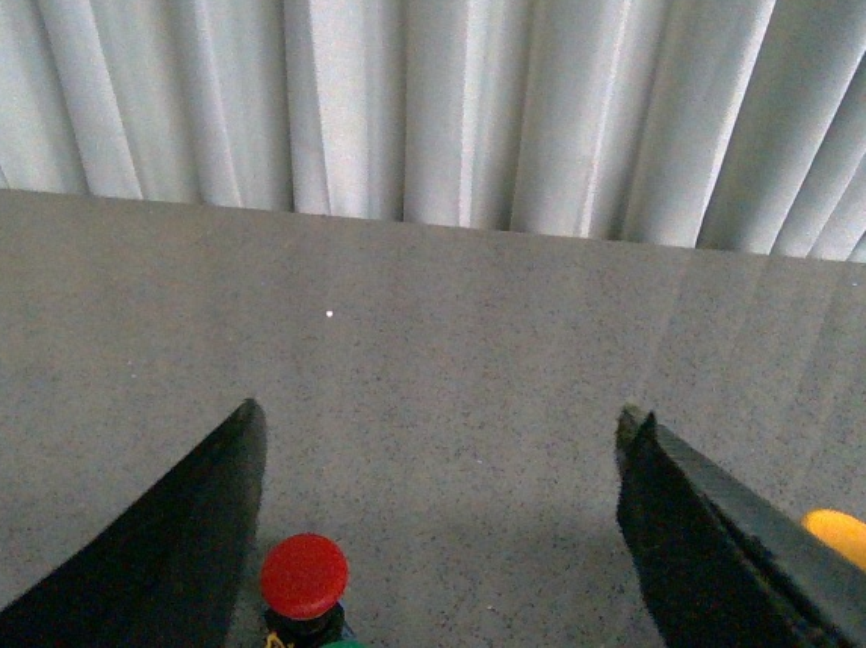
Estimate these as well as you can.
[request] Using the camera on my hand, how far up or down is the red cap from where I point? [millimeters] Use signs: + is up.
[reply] -162
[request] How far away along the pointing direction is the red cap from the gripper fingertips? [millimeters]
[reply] 87
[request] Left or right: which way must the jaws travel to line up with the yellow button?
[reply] right
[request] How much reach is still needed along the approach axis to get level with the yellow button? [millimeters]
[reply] 107
